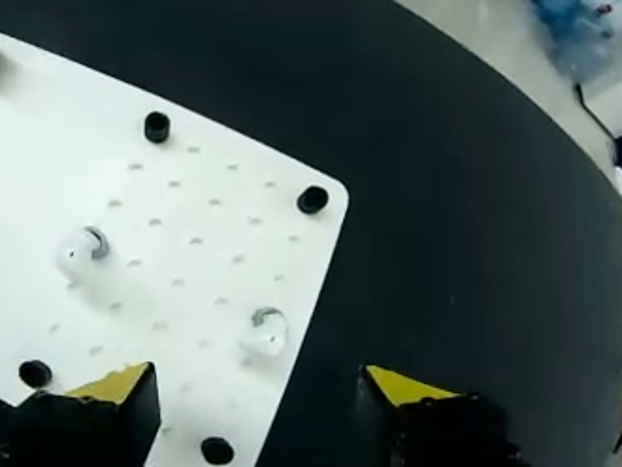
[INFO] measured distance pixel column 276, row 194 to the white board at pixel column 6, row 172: 129 millimeters
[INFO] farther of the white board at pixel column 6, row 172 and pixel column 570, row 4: pixel column 570, row 4
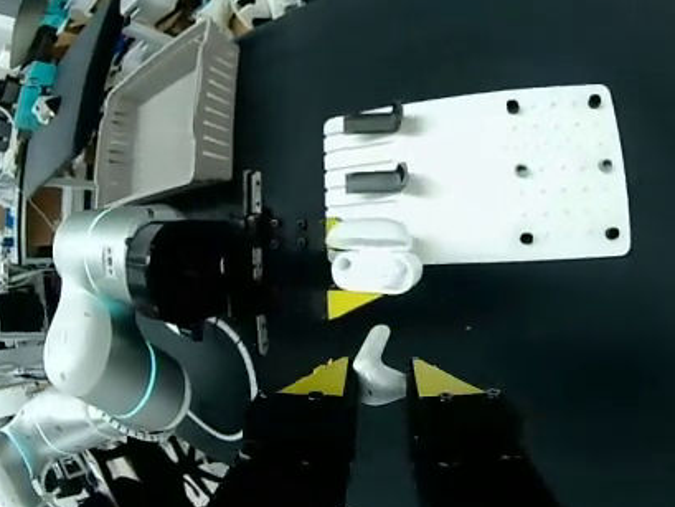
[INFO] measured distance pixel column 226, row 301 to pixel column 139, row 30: 1460 millimeters
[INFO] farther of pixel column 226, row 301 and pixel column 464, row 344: pixel column 464, row 344
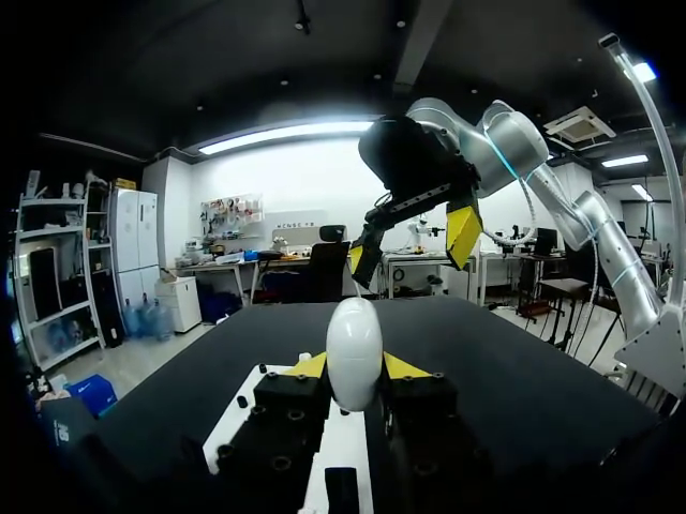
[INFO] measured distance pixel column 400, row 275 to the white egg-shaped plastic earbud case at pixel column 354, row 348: 2749 millimeters
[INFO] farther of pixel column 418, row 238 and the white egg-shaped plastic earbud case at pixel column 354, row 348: pixel column 418, row 238
